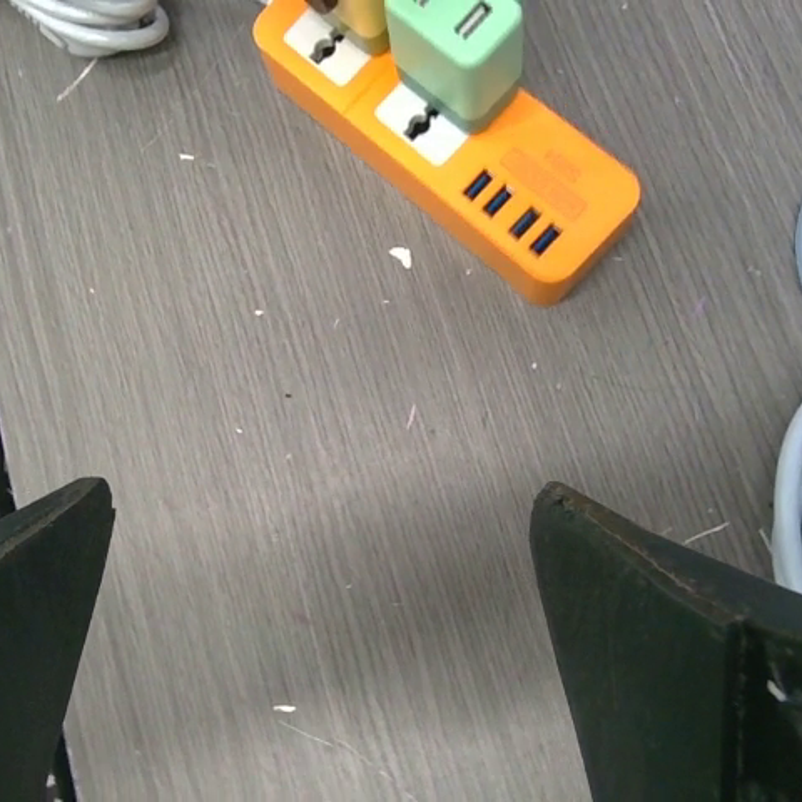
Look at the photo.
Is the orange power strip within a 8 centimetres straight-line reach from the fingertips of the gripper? Nope.
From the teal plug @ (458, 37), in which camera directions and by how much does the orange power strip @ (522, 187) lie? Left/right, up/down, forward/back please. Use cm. 2.8 to the right, 3.4 down, 3.4 forward
